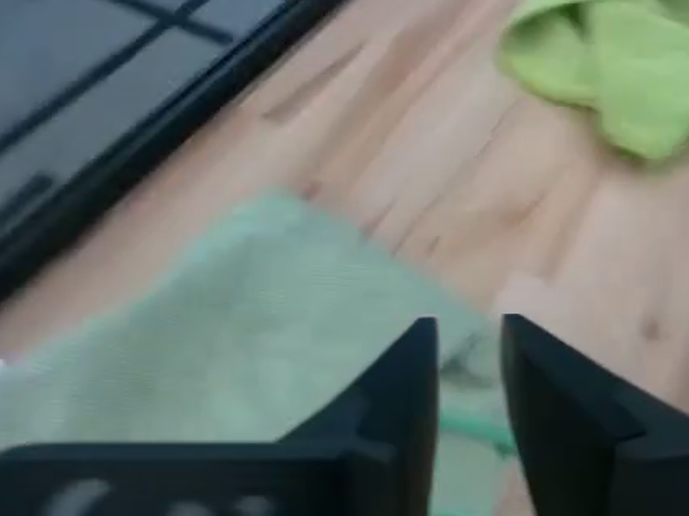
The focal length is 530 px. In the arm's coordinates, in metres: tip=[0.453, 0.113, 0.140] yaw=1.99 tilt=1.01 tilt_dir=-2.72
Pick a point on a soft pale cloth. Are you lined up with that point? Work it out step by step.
Soft pale cloth: pixel (634, 41)
Going straight down, the gripper lands at: (449, 494)
Gap right in the image ≈ 0.127 m
Gap up in the image ≈ 0.255 m
Image right, in the arm's axes = (cos(yaw), sin(yaw)) = (cos(1.99), sin(1.99)) = (-0.407, 0.913)
Image up, in the arm's axes = (-sin(yaw), cos(yaw)) = (-0.913, -0.407)
Move = gap right × image right + gap up × image up = 0.127 × (-0.407, 0.913) + 0.255 × (-0.913, -0.407) = (-0.285, 0.012) m
New position = tip + move = (0.453, 0.113) + (-0.285, 0.012) = (0.168, 0.125) m
Length of the move = √((-0.285)² + 0.012²) = 0.285 m
Lined up (within 0.02 m)? 0.285 ≥ 0.02, so no
